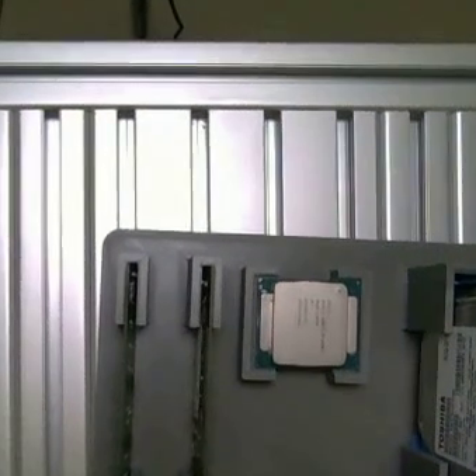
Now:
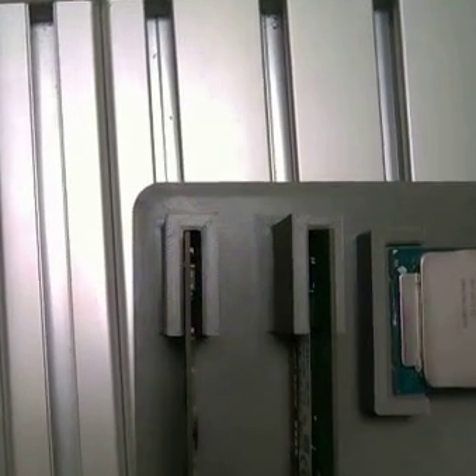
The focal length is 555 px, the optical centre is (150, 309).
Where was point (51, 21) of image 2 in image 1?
[58, 122]
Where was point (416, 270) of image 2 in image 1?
[272, 292]
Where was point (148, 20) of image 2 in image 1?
[119, 123]
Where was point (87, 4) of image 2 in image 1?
[81, 112]
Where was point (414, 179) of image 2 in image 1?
[284, 232]
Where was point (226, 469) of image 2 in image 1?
[151, 409]
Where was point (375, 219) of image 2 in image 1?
[251, 259]
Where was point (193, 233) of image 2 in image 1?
[132, 265]
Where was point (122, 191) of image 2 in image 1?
[97, 232]
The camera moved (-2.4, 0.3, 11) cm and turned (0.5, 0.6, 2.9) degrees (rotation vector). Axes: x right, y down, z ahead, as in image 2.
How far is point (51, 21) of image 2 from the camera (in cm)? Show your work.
Match in image 1: (58, 122)
Lens distortion: small
With the camera's turn undone = (58, 122) rotated by (-0.5, -0.6, -2.9) degrees = (43, 132)
Parallax in y = 132 - 21 = 111 px
Pixels from centre = 132 - 309 = -177 px
Depth = (focal length · move down - pixels from centre · move ahead) / parallax = (555 · 0.3 - (-177) · 11) / 111 = (166.5 - (-1947)) / 111 = 2113.5 / 111 = 19.0 cm
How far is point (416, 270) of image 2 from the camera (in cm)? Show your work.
Match in image 1: (272, 292)
Lens distortion: small
With the camera's turn undone = (272, 292) rotated by (-0.5, -0.6, -2.9) degrees = (265, 291)
Parallax in x = 265 - 416 = -151 px
Pixels from centre = 265 - 150 = 115 px
Depth = (focal length · move right - pixels from centre · move ahead) / parallax = (555 · (-2.4) - 115 · 11) / (-151) = (-1332 - 1265) / (-151) = -2597 / (-151) = 17.2 cm
